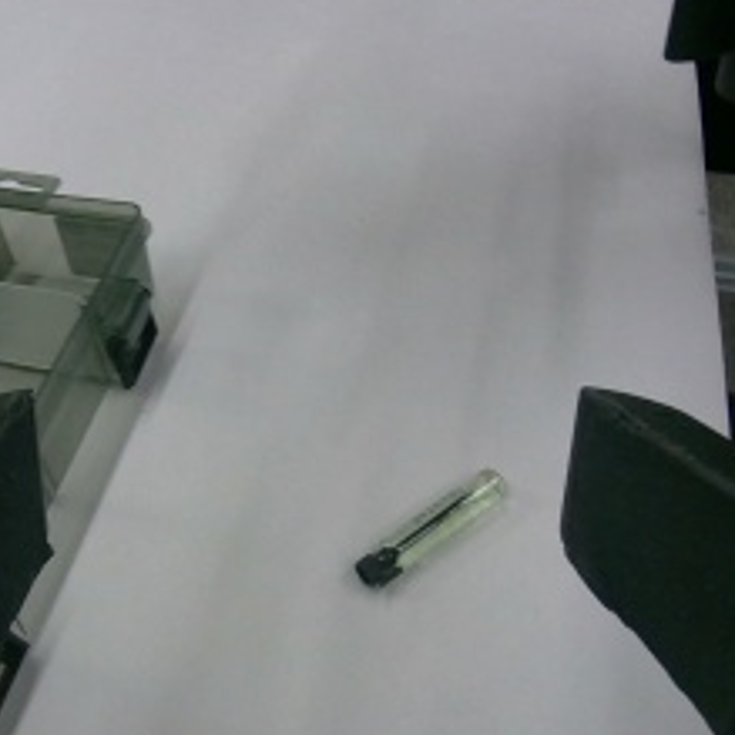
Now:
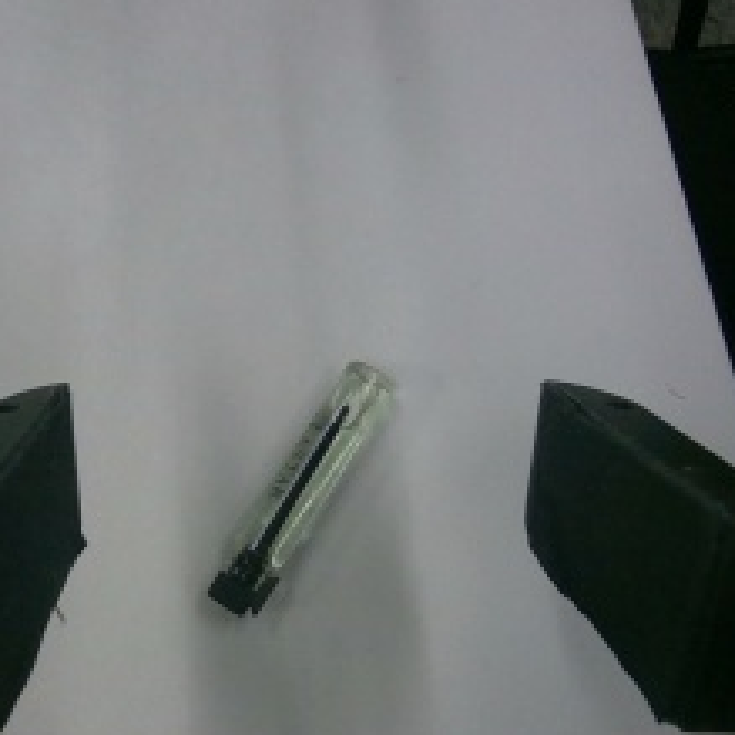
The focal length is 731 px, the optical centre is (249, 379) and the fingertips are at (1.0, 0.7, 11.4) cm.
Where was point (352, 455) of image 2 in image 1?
[470, 520]
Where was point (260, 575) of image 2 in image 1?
[393, 563]
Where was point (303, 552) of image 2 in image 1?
[418, 568]
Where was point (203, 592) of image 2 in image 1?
[352, 564]
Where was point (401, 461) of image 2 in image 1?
[500, 541]
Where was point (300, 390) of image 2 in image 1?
[445, 476]
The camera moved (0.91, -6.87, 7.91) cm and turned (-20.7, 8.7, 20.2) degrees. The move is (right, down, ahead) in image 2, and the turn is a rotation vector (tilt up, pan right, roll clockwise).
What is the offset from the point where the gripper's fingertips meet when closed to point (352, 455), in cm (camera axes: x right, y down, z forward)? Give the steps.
Same point in image 1: (470, 520)
Lens distortion: small
Without the rotation = (470, 520) rotated by (20.7, -8.7, -20.2) degrees = (344, 193)
Disparity in y = 193 - 455 = -262 px
Pixels from centre = 193 - 379 = -186 px
Depth = (focal length * move down - pixels from centre * move ahead) / disparity = (731 * (-6.87) - (-186) * 7.91) / (-262) = (-5021.97 - (-1471.26)) / (-262) = -3550.71 / (-262) = 13.6 cm
Right of the camera = (x - centre x) * depth / focal length = (352 - 249) * 13.6 / 731 = 1.9 cm
Down from the camera = (y - centre y) * depth / focal length = (455 - 379) * 13.6 / 731 = 1.4 cm
From the fingertips = (right, down, depth) - fingertips = (1.9, 1.4, 13.6) - (1.0, 0.7, 11.4) = (0.9, 0.7, 2.2) cm
Would closing now pinch that exact spot? no
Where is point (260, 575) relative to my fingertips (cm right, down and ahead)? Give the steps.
Same point in image 1: (393, 563)
Lens distortion: small
Without the rotation = (393, 563) rotated by (20.7, -8.7, -20.2) degrees = (287, 259)
Disparity in y = 259 - 575 = -316 px
Pixels from centre = 259 - 379 = -120 px
Depth = (focal length * move down - pixels from centre * move ahead) / disparity = (731 * (-6.87) - (-120) * 7.91) / (-316) = (-5021.97 - (-949.2)) / (-316) = -4072.77 / (-316) = 12.9 cm
Right of the camera = (x - centre x) * depth / focal length = (260 - 249) * 12.9 / 731 = 0.2 cm
Down from the camera = (y - centre y) * depth / focal length = (575 - 379) * 12.9 / 731 = 3.5 cm
From the fingertips = (right, down, depth) - fingertips = (0.2, 3.5, 12.9) - (1.0, 0.7, 11.4) = (-0.8, 2.8, 1.5) cm
Would closing now pinch that exact spot? no
